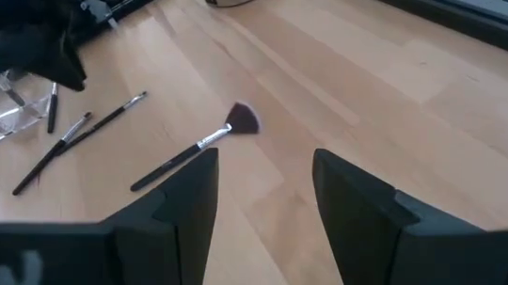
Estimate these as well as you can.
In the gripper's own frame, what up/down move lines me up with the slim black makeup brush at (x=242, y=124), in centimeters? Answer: 7 cm down
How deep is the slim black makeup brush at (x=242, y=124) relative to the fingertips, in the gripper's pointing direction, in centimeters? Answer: 21 cm
